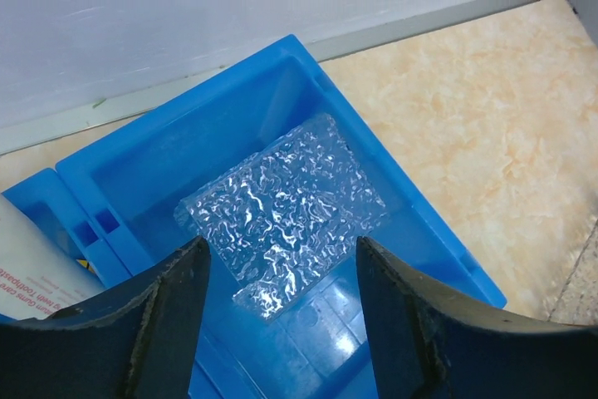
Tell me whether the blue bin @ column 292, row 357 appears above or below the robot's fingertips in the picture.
below

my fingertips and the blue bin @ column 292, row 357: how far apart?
about 15.9 cm

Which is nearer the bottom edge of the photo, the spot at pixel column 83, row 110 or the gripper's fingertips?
the gripper's fingertips

